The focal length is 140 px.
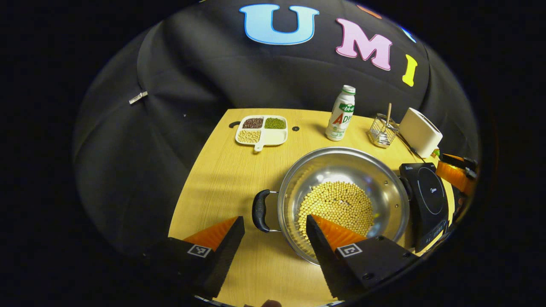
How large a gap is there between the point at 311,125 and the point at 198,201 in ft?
1.49

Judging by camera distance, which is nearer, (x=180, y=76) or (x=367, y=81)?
(x=180, y=76)

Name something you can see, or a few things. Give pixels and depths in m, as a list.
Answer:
- pot (341, 170): 0.296 m

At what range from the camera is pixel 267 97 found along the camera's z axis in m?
0.57

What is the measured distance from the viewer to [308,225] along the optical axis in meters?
0.12

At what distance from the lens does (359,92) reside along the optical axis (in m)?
0.53

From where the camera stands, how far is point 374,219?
210 mm

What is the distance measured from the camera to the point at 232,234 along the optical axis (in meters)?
0.10

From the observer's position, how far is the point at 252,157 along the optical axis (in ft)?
1.17

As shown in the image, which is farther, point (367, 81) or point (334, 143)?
point (367, 81)

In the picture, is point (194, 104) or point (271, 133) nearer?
point (271, 133)

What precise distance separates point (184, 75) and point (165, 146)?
0.38 metres

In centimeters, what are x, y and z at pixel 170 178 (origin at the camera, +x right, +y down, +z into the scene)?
(-49.8, 12.0, 52.3)

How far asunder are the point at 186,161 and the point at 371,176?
2.556 feet

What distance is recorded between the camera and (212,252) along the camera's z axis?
6.4 cm

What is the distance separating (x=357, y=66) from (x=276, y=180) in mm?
703

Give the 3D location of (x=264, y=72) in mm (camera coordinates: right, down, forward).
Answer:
(-34, -399, 473)

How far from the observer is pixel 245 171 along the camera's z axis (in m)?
0.32
